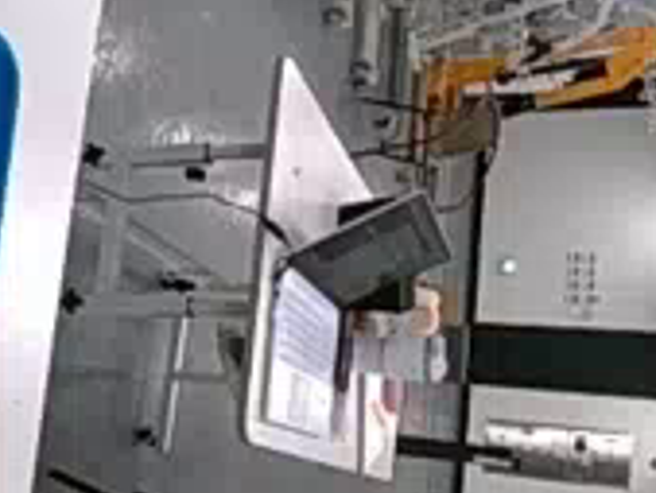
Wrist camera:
Now determine: pixel column 250, row 355 or pixel column 44, row 227, which is farther from the camera?
(a) pixel column 250, row 355 (b) pixel column 44, row 227
a
Give the depth of pixel column 619, row 153 relative to the camera.
(a) 6.0 m (b) 4.1 m (c) 2.8 m (d) 8.9 m
d
Work out whether pixel column 161, row 184 or pixel column 106, row 130 is the more distant one.
(a) pixel column 106, row 130 (b) pixel column 161, row 184
b
how far away is pixel column 413, row 203 from the camera in this shot
(a) 1.3 m (b) 0.6 m (c) 0.9 m
a
How far is pixel column 250, row 355 from pixel column 161, row 184?
(a) 1.5 m (b) 2.1 m (c) 3.0 m (d) 4.3 m
a
What's the camera depth reading for pixel column 199, row 397?
(a) 11.4 m (b) 5.7 m (c) 2.8 m
c
